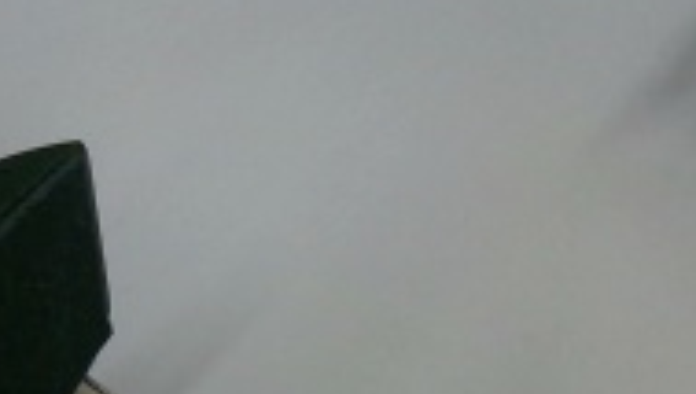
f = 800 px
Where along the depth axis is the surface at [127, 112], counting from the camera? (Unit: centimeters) About 30.7 centimeters.
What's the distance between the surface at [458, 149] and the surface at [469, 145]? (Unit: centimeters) About 0.5 centimeters.
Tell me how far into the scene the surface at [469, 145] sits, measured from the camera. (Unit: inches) About 11.9 inches.
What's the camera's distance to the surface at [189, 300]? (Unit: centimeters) About 24.6 centimeters.
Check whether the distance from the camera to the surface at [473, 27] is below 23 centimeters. No.
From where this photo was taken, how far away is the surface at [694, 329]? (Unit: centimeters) About 24.5 centimeters.
